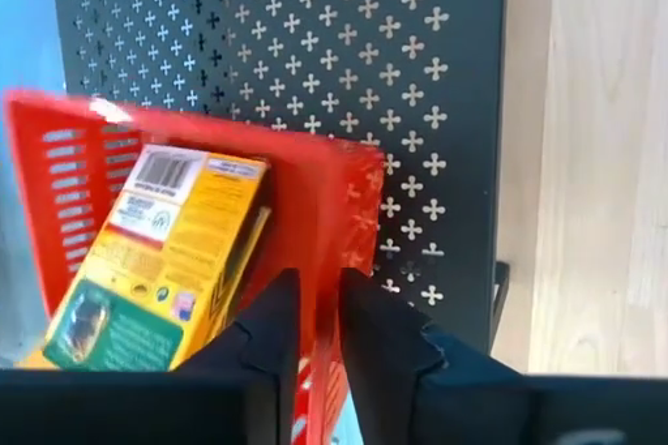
Move the jaws to point at the small red plastic bin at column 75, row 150: how far each way?
[A] 9.9 cm to the left, then 1.9 cm up
[B] 9.9 cm to the right, then 1.9 cm up
[A]
How far should the end effector advance along its axis to be level with the small red plastic bin?
[A] 8.5 cm
[B] 14.9 cm
[C] 26.3 cm
[D] 4.8 cm
[A]
